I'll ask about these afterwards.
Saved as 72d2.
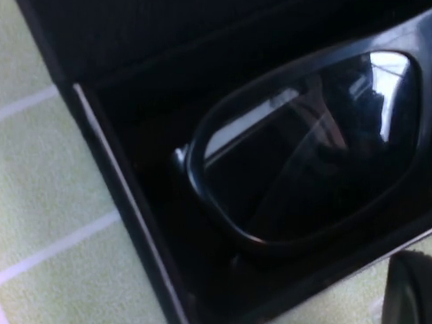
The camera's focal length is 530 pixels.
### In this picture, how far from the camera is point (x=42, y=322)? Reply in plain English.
The z-distance from the camera to point (x=42, y=322) is 138 millimeters.

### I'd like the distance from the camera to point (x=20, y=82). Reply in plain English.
Measured from the camera, point (x=20, y=82) is 156 millimeters away.

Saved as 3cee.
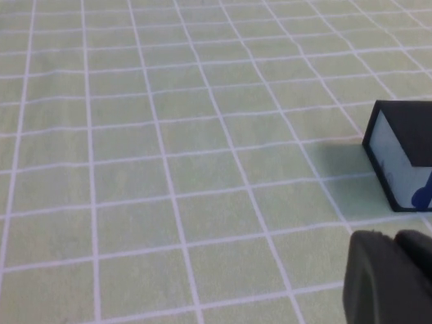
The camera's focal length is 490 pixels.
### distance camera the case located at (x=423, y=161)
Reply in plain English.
The case located at (x=423, y=161) has a depth from the camera of 286 millimeters.

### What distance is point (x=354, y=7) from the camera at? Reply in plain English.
From the lens, point (x=354, y=7) is about 542 millimeters away.

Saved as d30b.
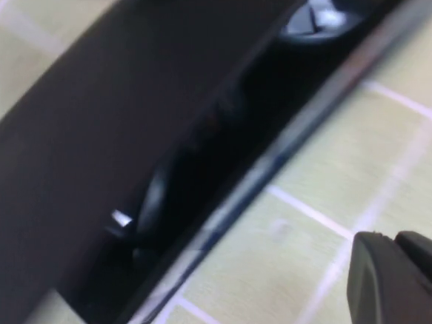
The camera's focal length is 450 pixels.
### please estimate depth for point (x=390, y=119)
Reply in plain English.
Relative to the camera, point (x=390, y=119) sits at a depth of 157 millimeters.

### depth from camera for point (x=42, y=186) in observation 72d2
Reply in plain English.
From where the picture was taken, point (x=42, y=186) in observation 72d2 is about 148 millimeters away.

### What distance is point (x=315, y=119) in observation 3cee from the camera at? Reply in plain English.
The z-distance from the camera to point (x=315, y=119) in observation 3cee is 377 millimeters.

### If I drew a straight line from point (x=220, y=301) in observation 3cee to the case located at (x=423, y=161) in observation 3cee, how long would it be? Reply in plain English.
Point (x=220, y=301) in observation 3cee and the case located at (x=423, y=161) in observation 3cee sit about 140 millimeters from each other.

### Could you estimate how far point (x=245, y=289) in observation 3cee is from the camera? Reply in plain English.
Point (x=245, y=289) in observation 3cee is at a depth of 256 millimeters.

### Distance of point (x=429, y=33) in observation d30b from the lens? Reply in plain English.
Measured from the camera, point (x=429, y=33) in observation d30b is 160 millimeters away.

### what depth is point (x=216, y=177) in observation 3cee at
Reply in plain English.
Point (x=216, y=177) in observation 3cee is at a depth of 320 millimeters.

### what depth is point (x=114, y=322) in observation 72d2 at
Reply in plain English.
Point (x=114, y=322) in observation 72d2 lies at roughly 139 millimeters from the camera.

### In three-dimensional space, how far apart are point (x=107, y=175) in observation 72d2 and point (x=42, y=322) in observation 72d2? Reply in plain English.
distance from point (x=107, y=175) in observation 72d2 to point (x=42, y=322) in observation 72d2 is roughly 41 millimeters

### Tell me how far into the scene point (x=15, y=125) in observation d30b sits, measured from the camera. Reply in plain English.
The z-distance from the camera to point (x=15, y=125) in observation d30b is 132 millimeters.

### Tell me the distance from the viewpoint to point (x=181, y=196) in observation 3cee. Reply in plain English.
Measured from the camera, point (x=181, y=196) in observation 3cee is 305 millimeters away.

